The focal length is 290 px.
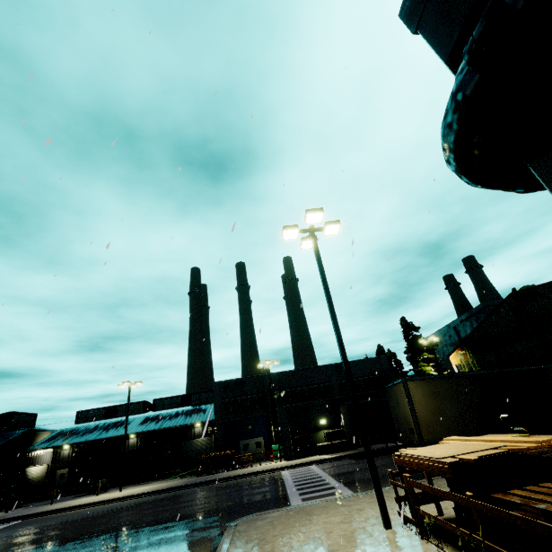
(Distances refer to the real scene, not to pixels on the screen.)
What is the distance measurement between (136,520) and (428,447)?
1617 cm

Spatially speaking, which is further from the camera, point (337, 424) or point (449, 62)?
point (337, 424)

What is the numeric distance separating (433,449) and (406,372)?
68.6 m

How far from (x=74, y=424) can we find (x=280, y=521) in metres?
51.1

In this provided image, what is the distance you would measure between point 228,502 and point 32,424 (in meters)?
43.7

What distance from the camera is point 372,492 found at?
37.0 ft

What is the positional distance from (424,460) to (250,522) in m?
7.09

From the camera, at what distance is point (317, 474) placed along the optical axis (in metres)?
19.6

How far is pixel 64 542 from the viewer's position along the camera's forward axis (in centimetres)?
1330

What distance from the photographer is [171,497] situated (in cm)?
2068

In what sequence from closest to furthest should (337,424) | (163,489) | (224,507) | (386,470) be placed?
(224,507) < (386,470) < (163,489) < (337,424)

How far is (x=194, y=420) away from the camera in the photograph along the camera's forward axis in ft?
129

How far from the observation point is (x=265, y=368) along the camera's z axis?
3993 cm

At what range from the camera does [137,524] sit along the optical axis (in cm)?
1425

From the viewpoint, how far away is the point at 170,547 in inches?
391

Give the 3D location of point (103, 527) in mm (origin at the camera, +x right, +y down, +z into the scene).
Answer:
(-8902, 13041, 15009)

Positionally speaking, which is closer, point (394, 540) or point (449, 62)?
point (449, 62)

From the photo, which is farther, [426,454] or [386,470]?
[386,470]

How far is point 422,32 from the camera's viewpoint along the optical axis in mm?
6218

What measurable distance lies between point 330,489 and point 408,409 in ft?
18.7

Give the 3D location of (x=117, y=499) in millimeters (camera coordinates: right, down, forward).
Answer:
(-12876, 18203, 23531)

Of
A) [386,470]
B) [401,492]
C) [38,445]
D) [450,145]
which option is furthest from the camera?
[38,445]

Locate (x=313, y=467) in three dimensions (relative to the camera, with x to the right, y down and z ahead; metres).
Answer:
(3.09, 15.61, 23.38)
